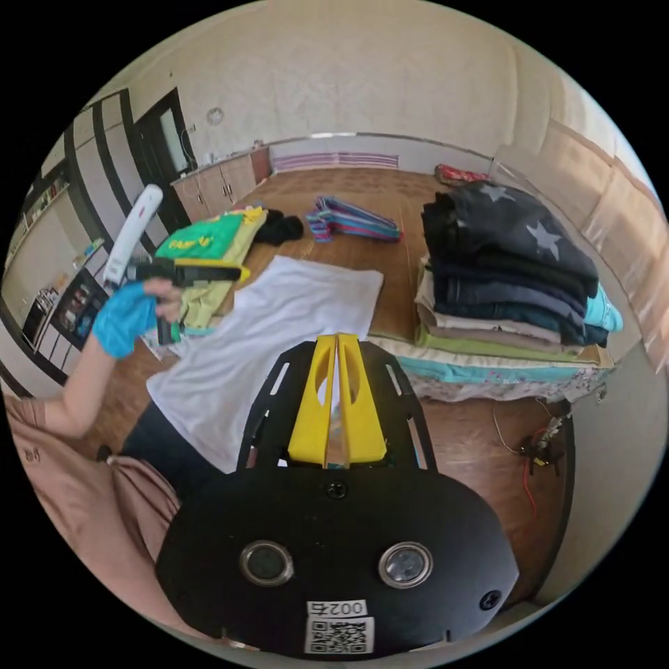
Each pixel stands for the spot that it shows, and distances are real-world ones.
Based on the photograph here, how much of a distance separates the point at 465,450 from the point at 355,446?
3.833ft

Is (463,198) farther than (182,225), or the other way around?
(182,225)

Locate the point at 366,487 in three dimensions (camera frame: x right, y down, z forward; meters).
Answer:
(0.009, 0.041, 0.045)

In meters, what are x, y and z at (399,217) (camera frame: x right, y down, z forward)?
(0.334, -0.643, 0.883)

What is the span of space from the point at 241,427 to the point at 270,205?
1334mm

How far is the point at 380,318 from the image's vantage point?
21.08 inches

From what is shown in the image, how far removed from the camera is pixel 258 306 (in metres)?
0.558

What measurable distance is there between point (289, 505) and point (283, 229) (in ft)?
2.947

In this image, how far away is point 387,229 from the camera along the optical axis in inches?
25.93

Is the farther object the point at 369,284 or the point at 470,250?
the point at 369,284

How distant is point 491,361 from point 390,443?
0.603 m

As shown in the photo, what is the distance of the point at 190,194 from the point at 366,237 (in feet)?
8.227

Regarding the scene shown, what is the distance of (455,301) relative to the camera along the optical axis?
1.002ft

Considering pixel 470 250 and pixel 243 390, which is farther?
pixel 243 390

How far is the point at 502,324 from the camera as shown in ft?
1.211

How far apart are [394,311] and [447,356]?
0.642ft

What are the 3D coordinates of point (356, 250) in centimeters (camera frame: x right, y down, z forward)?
(7.9, -34.6, 71.4)

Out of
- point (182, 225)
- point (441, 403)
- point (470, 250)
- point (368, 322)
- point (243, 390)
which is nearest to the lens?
point (470, 250)

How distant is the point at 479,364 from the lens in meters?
0.476

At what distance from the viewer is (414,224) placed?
2.730 ft

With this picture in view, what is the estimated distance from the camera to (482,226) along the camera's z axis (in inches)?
8.73

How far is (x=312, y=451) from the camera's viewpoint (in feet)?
0.197

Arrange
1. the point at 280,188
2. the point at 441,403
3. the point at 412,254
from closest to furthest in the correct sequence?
the point at 412,254, the point at 441,403, the point at 280,188
